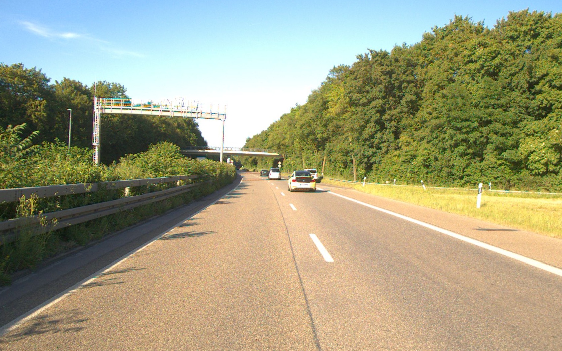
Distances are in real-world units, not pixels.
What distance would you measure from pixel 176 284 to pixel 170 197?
42.6 ft

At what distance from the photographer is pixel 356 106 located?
64.0 meters

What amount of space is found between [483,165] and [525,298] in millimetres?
41078

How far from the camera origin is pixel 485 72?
46.2 metres

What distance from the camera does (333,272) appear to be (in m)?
8.19

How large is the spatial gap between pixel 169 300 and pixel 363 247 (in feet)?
17.9

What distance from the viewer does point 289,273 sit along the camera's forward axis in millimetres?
8156

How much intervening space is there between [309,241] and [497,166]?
116ft

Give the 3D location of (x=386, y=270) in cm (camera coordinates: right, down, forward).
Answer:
(166, 142, 847)

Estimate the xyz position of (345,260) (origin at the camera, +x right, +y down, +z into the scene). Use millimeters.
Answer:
(1111, 1400, 9248)

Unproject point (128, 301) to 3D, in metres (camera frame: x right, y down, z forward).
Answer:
(-1.76, 1.39, 6.33)

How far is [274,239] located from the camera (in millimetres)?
11994

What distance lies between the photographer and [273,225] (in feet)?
49.5

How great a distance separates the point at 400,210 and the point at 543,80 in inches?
991

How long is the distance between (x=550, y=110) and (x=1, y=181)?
40.8 metres

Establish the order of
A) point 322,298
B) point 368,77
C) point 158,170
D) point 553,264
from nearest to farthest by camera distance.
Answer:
point 322,298 → point 553,264 → point 158,170 → point 368,77

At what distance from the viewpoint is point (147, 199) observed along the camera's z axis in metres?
16.8

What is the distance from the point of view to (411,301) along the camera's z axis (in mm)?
6395

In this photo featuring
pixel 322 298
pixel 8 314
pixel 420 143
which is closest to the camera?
pixel 8 314

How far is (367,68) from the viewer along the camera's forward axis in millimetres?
61809

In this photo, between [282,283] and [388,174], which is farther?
[388,174]

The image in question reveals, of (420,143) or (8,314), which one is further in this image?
(420,143)

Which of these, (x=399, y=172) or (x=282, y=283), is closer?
(x=282, y=283)
